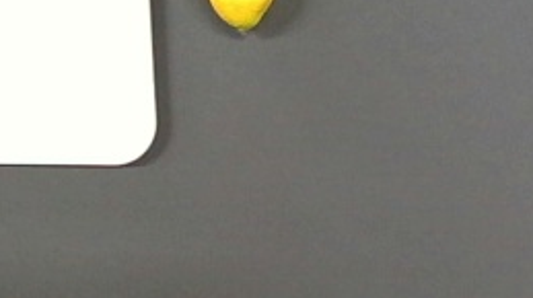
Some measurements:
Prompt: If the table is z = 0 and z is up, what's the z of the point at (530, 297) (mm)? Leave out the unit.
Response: 0

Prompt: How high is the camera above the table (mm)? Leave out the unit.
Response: 624

